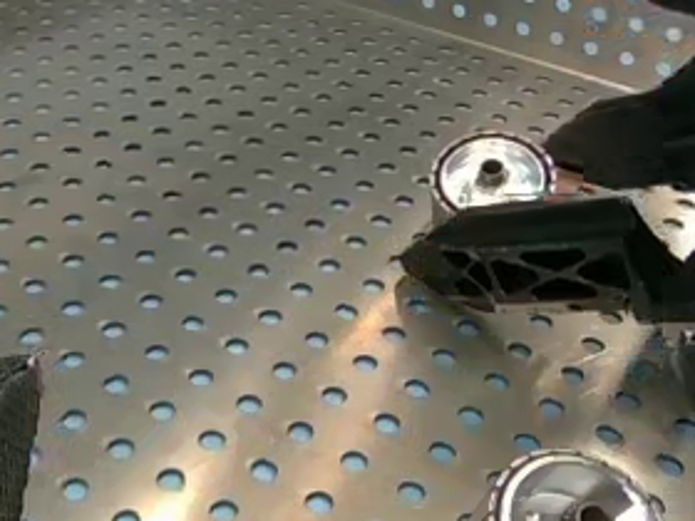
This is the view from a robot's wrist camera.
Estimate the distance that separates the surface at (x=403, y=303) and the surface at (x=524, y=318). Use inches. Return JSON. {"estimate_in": 1.3}
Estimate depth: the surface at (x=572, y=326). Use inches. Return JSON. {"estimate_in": 10.8}
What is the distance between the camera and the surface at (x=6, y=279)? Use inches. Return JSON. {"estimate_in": 10.5}
